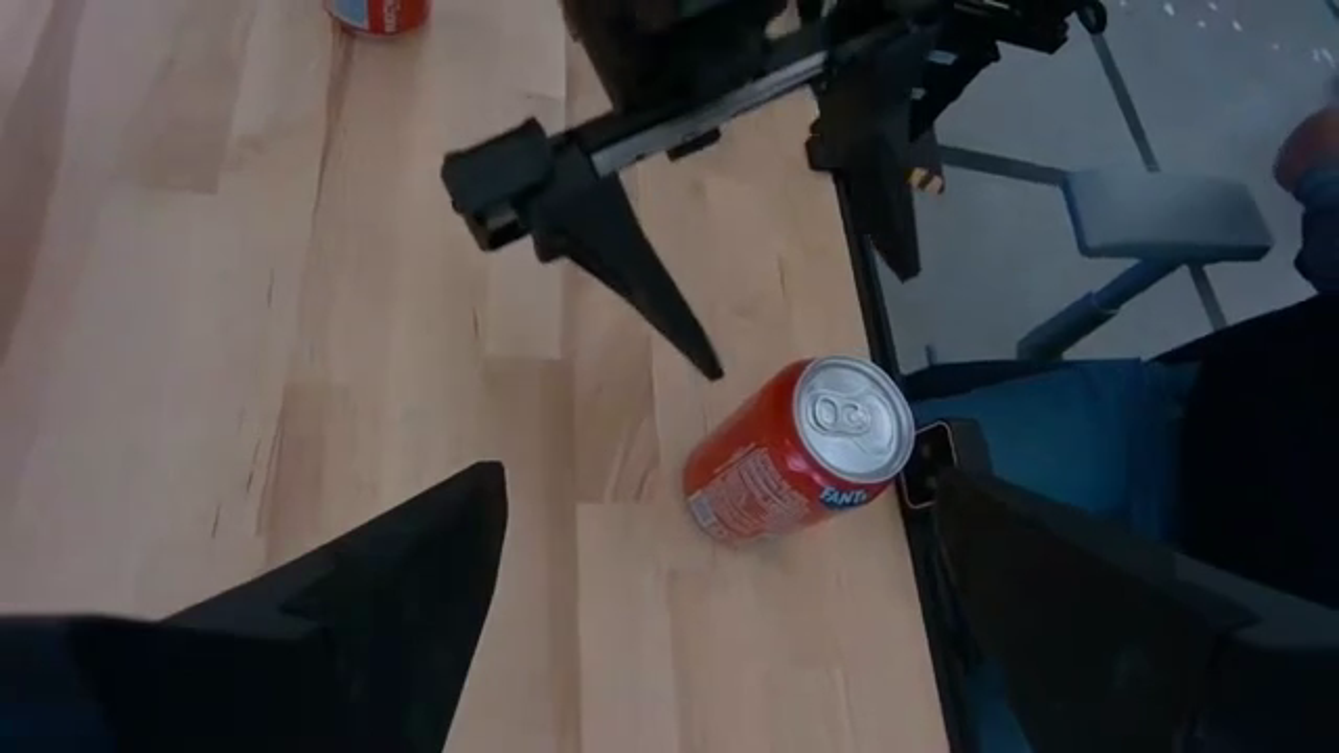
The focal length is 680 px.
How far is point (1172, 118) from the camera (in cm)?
236.4
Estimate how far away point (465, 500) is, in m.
0.087
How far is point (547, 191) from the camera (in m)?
0.201
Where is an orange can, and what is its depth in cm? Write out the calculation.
Location: (806, 452)
Opposite edges: (749, 401), (846, 508)
Span in the image = sqrt((846 - 749)^2 + (508 - 401)^2) = 144 px
True span: about 5.9 cm
Distance from the camera = focal length * true span / span in the image = 680 * 5.9 / 144 = 27.9 cm
